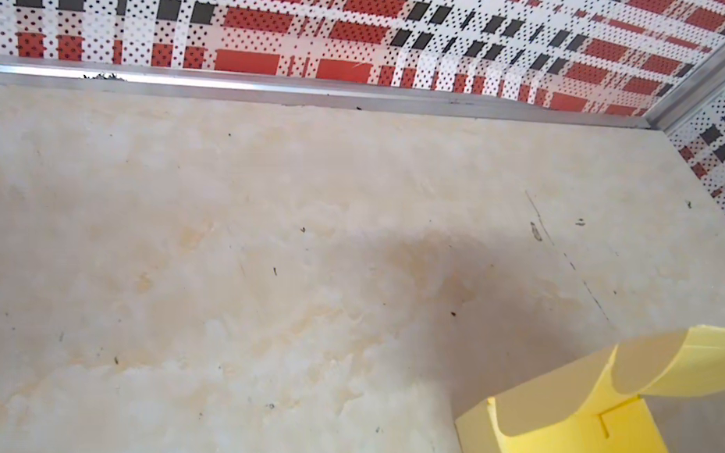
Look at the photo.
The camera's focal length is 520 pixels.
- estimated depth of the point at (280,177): 443 millimeters
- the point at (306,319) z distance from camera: 382 millimeters
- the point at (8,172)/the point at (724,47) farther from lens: the point at (724,47)
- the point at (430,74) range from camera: 656 millimeters
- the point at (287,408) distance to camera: 339 millimeters
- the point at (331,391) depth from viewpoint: 361 millimeters
